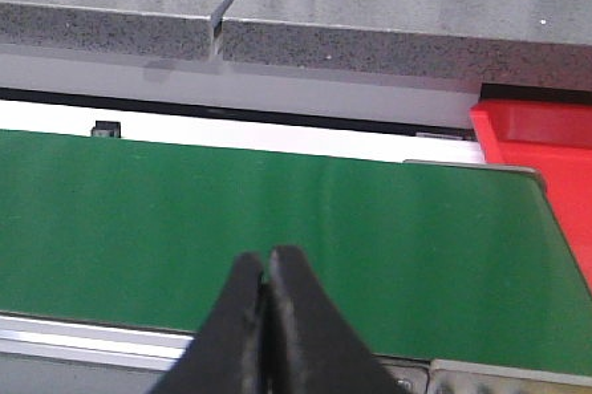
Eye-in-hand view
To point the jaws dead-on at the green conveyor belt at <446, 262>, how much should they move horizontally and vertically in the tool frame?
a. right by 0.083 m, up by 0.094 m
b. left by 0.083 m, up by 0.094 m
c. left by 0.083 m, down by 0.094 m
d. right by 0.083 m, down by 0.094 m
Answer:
d.
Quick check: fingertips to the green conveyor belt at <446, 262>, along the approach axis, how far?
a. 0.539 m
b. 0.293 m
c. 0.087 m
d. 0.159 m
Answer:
d.
